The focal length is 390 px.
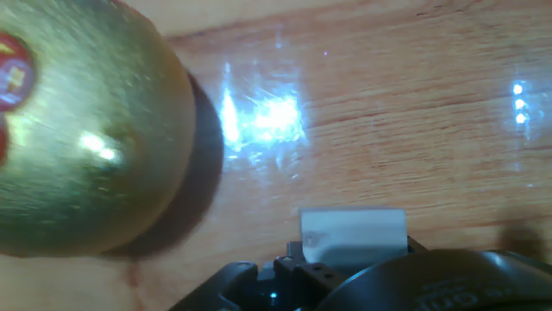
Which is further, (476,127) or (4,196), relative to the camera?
(476,127)

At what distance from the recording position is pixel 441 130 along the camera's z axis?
253 millimetres

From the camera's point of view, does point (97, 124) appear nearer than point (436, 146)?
Yes

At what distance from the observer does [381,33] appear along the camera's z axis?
0.844 ft

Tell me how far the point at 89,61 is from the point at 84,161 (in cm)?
3.7

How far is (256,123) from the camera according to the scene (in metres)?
0.255

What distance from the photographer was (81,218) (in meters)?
0.157

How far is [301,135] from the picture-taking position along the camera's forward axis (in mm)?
255

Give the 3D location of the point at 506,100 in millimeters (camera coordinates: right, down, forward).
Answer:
(146, -36, 253)

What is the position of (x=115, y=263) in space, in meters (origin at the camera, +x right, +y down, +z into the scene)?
(-0.107, 0.068, 0.252)

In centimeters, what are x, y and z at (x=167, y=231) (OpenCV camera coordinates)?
(-7.3, 4.8, 25.2)

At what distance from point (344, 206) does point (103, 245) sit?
0.467 ft

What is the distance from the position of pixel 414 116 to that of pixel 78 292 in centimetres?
24.5

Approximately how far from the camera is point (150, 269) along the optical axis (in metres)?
0.251

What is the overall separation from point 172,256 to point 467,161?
0.653 ft

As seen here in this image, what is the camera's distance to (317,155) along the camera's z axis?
0.832ft

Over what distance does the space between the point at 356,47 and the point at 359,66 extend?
1.3cm

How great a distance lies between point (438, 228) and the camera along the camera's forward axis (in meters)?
0.250

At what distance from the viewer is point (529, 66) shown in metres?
0.254

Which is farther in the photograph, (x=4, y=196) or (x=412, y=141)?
(x=412, y=141)

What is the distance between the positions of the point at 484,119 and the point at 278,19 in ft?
0.489
